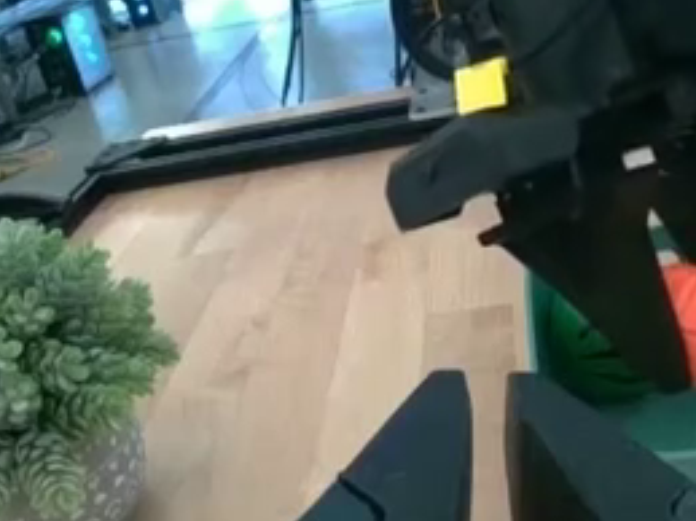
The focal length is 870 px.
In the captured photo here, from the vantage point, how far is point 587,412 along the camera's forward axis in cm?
9.2

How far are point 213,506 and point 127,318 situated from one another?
9.0 centimetres

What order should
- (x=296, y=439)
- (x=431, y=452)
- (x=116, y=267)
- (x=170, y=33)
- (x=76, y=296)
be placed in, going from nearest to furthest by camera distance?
(x=431, y=452)
(x=76, y=296)
(x=296, y=439)
(x=116, y=267)
(x=170, y=33)

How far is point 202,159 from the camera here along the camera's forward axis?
2.480 feet

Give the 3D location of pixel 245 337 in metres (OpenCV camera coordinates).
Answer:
(-0.056, 0.043, 0.497)

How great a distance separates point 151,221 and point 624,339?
494mm

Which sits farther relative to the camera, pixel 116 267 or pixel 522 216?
pixel 116 267

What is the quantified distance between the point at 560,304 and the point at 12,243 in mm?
212

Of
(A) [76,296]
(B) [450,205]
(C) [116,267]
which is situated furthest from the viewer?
(C) [116,267]

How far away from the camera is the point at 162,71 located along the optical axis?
14.362ft

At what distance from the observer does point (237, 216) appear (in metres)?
0.66

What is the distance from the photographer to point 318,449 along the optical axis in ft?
1.28

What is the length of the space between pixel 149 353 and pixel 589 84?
0.668 feet

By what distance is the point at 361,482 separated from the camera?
7.5cm

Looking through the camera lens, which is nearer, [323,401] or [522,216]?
[522,216]

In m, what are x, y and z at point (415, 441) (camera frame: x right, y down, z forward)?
(0.007, 0.017, 0.084)

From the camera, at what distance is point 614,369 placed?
0.34 meters

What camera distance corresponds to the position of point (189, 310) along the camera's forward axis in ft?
1.77

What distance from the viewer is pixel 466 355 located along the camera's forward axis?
428 millimetres

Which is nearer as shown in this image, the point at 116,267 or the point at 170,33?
the point at 116,267

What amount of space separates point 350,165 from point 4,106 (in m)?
3.67

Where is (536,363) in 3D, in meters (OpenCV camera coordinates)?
(0.072, 0.039, 0.326)

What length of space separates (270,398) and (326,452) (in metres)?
0.06
